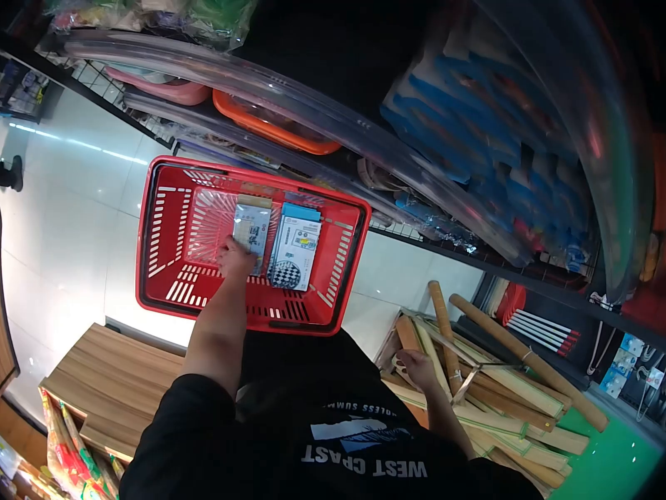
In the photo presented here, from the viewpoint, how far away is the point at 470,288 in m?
1.777

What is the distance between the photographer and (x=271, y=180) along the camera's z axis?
1.614 ft

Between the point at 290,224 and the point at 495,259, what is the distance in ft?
1.721

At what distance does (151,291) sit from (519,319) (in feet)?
6.756

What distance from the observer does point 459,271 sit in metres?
1.916

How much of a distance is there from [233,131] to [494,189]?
476mm

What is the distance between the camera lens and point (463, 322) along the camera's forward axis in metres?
1.661

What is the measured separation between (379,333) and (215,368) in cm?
140.9

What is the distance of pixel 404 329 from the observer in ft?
4.706

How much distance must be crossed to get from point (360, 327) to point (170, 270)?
1201 mm

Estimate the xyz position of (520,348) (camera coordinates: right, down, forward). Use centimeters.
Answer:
(107.0, 54.9, 108.2)

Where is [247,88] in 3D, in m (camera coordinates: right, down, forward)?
(-0.086, -0.167, 0.214)

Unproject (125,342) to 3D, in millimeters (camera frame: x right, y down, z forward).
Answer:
(-916, 408, 803)

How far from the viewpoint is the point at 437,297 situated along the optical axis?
1478mm

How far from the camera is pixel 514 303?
1489mm

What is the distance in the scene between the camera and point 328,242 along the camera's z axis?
2.299 ft

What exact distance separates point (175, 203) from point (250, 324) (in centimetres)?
33.8

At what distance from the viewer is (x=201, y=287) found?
565 millimetres
